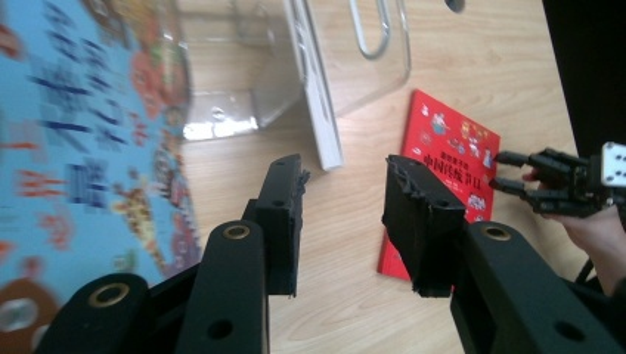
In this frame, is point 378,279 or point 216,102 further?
point 378,279

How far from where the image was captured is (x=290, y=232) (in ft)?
0.267

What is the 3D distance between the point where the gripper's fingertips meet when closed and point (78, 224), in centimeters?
11.3

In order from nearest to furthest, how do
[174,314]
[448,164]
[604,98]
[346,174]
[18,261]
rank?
[174,314]
[18,261]
[346,174]
[448,164]
[604,98]

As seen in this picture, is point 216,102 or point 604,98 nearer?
point 216,102

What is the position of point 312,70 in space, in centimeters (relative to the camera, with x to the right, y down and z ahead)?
(-0.1, -7.7, 23.0)

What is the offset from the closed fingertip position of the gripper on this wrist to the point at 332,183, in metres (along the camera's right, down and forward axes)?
(0.013, 0.006, 0.258)

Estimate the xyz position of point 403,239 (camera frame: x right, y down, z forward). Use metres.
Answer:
(0.027, 0.018, 0.094)

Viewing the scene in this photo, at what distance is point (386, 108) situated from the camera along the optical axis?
0.417m

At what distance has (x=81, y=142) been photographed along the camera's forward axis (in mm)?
150

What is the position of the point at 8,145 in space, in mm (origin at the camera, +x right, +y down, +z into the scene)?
(-105, -11, 109)

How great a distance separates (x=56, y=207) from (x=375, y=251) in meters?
0.323

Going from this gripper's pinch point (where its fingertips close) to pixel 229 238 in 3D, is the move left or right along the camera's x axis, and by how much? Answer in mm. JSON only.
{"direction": "left", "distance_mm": 29}

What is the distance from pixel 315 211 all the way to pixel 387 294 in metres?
0.138

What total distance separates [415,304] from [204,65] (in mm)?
371

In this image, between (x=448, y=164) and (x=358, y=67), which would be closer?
(x=358, y=67)

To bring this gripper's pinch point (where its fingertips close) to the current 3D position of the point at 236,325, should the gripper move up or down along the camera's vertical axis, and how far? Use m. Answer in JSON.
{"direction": "down", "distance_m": 0.021}

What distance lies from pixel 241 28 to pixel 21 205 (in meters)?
0.290

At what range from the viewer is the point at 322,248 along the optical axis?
0.355m

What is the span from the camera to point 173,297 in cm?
7.1

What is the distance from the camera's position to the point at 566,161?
0.432 metres

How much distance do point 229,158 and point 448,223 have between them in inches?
10.74

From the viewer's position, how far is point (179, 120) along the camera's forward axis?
1.001ft

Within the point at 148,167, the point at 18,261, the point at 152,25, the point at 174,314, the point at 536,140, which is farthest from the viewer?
the point at 536,140

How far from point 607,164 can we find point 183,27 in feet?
1.592

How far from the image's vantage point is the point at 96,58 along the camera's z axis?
0.585 ft

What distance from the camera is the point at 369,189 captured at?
1.282 ft
